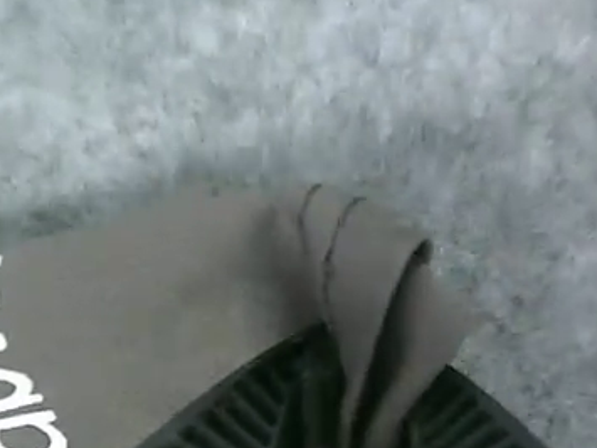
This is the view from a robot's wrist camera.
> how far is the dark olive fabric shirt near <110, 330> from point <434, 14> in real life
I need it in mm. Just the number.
80
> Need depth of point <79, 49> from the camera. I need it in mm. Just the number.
142
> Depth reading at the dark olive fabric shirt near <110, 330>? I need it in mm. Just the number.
134
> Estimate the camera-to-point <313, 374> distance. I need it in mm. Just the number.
119
